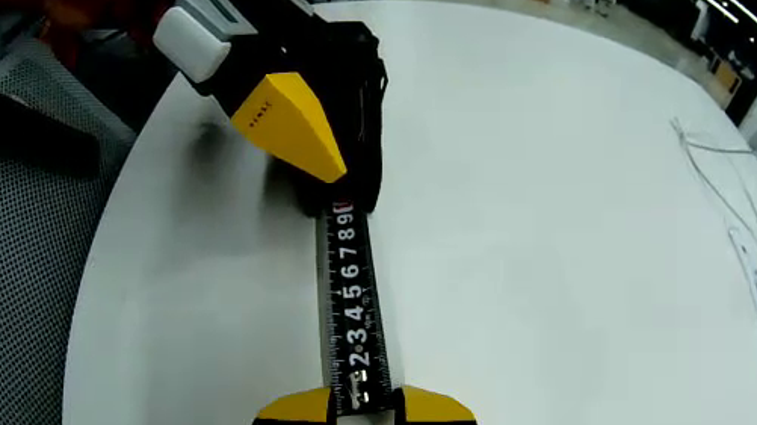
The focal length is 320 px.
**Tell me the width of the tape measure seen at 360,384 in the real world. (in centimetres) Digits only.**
2.2

